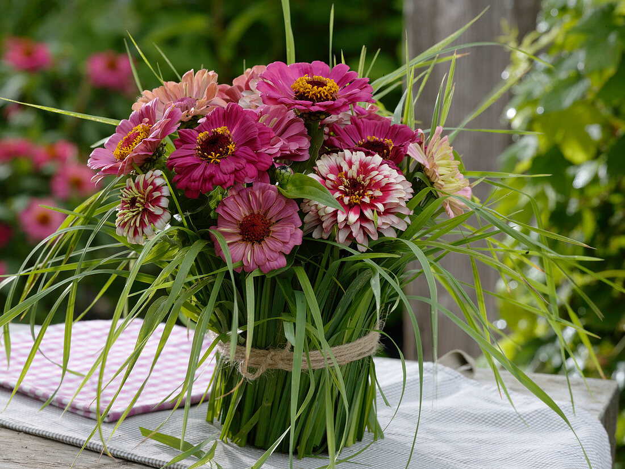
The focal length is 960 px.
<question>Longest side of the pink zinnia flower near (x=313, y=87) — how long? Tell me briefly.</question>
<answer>Tip to tip, the pink zinnia flower near (x=313, y=87) measures about 8.1 centimeters.</answer>
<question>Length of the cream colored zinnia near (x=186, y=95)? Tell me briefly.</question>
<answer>From one end to the other, the cream colored zinnia near (x=186, y=95) is roughly 6.3 centimeters.</answer>
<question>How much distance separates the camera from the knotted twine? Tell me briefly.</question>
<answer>The range from the camera to the knotted twine is 69.5 centimeters.</answer>
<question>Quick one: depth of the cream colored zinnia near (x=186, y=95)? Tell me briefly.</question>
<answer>Looking through the camera, the cream colored zinnia near (x=186, y=95) is about 71.6 centimeters away.</answer>
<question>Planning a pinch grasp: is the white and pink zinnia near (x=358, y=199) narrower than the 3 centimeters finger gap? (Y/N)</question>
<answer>N</answer>
